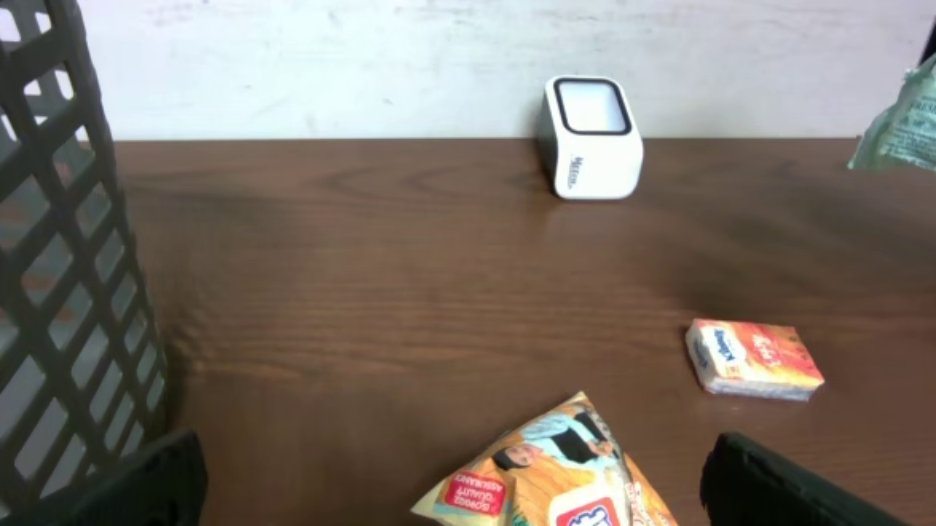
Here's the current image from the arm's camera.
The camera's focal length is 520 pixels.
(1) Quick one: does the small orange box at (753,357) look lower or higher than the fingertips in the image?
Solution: higher
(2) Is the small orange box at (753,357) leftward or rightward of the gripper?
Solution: right
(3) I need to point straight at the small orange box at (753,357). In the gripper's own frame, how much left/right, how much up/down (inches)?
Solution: 8.1 inches to the right and 5.2 inches down
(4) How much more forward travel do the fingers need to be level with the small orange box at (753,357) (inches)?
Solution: 8.7 inches
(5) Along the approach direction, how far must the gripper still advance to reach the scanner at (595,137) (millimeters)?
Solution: 425 millimeters
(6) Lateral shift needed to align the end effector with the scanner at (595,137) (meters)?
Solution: 0.135 meters to the right
